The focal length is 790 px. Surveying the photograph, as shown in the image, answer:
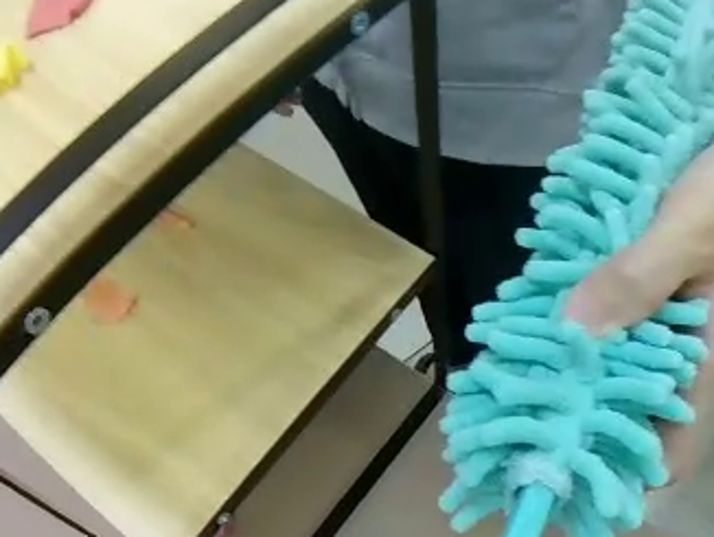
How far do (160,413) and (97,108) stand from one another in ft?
0.612

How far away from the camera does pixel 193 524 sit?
1.094ft

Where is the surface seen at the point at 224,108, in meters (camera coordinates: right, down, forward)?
(-0.038, -0.045, 0.217)

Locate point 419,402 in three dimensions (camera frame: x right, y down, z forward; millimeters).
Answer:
(41, 89, 522)

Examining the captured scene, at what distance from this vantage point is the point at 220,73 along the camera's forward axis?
22.0 cm

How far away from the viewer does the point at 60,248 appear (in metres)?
0.192

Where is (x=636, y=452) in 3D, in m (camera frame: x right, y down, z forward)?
(0.077, 0.050, 0.204)

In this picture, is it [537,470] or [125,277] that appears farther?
[125,277]

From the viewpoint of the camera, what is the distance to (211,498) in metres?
0.340

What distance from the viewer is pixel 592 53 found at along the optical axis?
0.553m

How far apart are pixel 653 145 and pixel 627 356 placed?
0.288 ft

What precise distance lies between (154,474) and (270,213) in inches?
5.92

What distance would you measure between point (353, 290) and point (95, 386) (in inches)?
5.45

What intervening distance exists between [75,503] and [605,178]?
42.5 cm

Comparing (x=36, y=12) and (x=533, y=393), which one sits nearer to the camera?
(x=533, y=393)

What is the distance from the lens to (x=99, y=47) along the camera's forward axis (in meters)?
0.237

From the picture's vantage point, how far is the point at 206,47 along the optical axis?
0.730 feet

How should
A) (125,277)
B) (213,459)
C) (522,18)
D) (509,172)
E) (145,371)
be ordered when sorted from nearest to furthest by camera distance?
(213,459)
(145,371)
(125,277)
(522,18)
(509,172)

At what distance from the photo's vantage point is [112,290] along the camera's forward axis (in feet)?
1.342

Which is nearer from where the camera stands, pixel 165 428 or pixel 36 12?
pixel 36 12

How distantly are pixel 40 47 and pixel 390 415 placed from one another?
35.2cm

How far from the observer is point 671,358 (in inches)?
8.53

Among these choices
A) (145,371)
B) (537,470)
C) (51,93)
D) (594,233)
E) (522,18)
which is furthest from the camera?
(522,18)
